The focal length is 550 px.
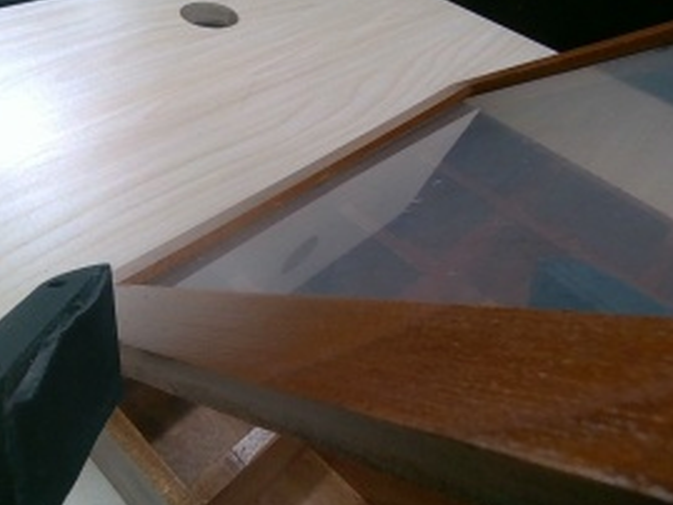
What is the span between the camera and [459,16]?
0.561 meters

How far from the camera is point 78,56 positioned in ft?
1.193

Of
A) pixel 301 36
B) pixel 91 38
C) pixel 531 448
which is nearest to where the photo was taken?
pixel 531 448

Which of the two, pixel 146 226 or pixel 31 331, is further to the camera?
pixel 146 226

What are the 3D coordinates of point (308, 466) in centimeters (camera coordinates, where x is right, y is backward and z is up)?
(-1.1, -20.5, -8.1)

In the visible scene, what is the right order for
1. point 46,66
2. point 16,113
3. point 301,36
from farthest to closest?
point 301,36, point 46,66, point 16,113

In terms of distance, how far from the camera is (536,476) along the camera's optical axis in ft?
0.163

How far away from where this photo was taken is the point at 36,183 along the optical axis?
27.3 cm

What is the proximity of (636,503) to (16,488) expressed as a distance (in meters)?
0.064

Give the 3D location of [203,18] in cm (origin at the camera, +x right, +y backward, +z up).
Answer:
(-11.2, -44.7, 19.6)

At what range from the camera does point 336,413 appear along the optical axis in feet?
0.233

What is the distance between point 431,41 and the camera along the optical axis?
1.654 ft

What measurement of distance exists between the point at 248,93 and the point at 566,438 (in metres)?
0.360

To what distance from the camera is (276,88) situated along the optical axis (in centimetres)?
39.1

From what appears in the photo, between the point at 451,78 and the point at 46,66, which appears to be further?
the point at 451,78

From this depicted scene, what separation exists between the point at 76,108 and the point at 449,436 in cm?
33.8

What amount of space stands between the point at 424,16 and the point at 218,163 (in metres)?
0.325

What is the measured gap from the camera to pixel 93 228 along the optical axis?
26.2 centimetres

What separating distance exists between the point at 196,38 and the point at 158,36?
0.029 metres

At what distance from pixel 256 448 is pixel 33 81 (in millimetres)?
282

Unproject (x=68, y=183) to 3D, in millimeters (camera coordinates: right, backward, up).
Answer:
(-145, -279, 37)

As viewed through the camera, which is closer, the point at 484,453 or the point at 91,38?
the point at 484,453

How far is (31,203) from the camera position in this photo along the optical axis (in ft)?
0.864
